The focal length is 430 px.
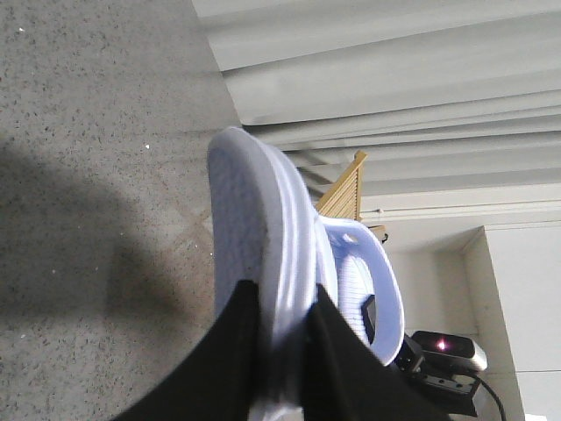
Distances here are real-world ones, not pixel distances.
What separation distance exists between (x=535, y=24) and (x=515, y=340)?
41.95 inches

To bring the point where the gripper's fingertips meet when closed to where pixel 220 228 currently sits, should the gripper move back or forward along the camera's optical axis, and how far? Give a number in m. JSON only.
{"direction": "forward", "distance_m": 0.032}

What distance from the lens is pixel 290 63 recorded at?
80.6cm

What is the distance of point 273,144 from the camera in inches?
42.44

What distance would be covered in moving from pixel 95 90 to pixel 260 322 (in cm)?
33.2

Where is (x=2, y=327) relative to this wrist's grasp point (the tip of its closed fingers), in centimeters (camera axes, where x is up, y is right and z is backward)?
(-4.5, -16.1, -13.6)

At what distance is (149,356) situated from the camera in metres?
0.438

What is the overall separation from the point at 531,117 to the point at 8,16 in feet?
3.288

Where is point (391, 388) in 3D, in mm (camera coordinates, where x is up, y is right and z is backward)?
(-32, 18, -71)

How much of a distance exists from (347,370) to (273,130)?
37.36 inches

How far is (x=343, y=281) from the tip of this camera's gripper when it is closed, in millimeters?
215

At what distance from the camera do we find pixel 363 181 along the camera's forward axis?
124.8cm

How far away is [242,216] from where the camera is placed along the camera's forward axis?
128 mm

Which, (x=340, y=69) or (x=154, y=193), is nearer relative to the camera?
(x=154, y=193)

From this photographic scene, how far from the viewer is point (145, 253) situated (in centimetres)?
44.3

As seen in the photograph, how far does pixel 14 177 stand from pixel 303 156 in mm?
905

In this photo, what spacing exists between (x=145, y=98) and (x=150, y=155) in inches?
2.40

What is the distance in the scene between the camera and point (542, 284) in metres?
1.436

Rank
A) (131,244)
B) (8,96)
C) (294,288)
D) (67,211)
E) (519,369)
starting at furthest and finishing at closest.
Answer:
1. (519,369)
2. (131,244)
3. (67,211)
4. (8,96)
5. (294,288)

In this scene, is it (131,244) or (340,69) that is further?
(340,69)

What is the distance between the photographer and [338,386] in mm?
70

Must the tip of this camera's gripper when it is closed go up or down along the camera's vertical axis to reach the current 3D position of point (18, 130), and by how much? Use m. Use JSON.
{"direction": "up", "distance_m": 0.073}

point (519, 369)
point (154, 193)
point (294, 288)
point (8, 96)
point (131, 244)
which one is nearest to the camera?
point (294, 288)

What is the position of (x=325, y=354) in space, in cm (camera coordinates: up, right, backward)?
(-3.0, 0.8, -8.1)

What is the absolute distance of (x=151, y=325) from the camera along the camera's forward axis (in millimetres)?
444

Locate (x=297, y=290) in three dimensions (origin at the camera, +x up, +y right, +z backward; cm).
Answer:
(-2.2, 0.4, -9.7)
